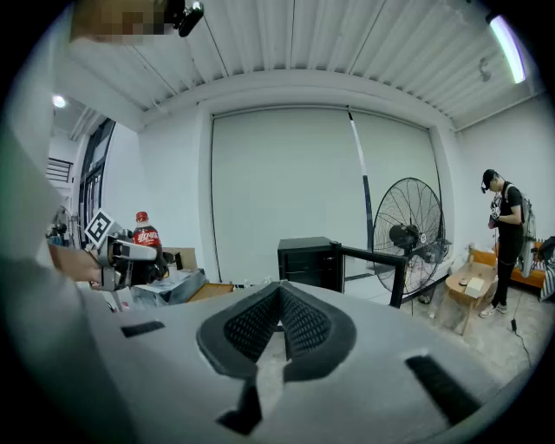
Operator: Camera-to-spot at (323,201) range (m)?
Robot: About 1.37 m
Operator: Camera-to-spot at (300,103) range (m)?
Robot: About 1.37 m
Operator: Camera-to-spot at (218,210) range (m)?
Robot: About 1.41 m
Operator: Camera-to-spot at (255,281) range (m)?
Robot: About 1.39 m
